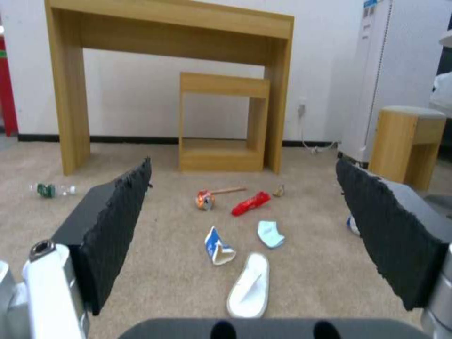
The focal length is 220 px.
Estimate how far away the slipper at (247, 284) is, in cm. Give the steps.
Real size ≈ 10.3 cm
Opposite edges: (235, 283), (268, 287)
Size in the image = √((268 − 235)² + (287 − 283)²) = 33 px
Distance from the camera = focal length × real size ÷ size in the image = 220 × 10.3 ÷ 33 = 68.7 cm
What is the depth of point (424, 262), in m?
0.074
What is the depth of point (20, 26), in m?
1.612
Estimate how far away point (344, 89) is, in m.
2.255
